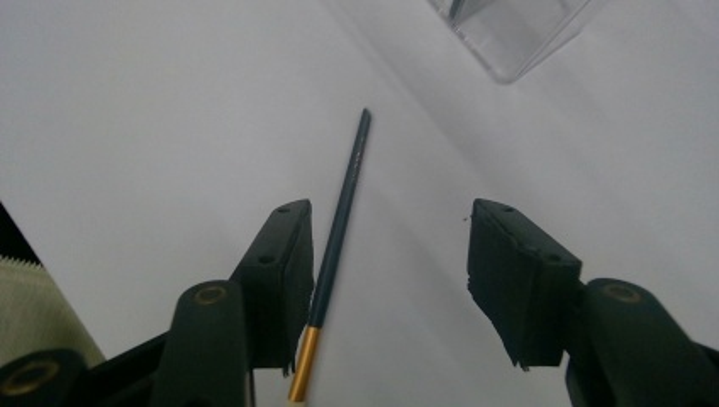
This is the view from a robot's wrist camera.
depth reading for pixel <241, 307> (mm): 63
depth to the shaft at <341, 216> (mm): 184
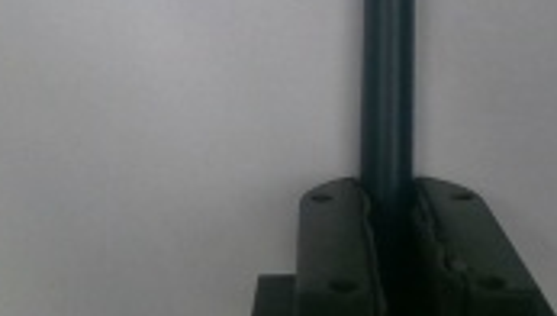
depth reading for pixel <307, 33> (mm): 105
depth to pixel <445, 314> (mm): 72
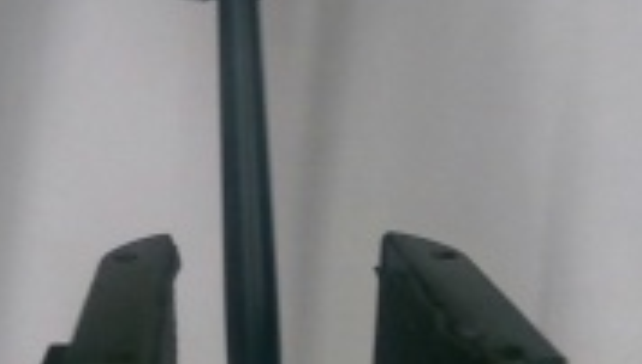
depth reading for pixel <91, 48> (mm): 228
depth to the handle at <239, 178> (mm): 120
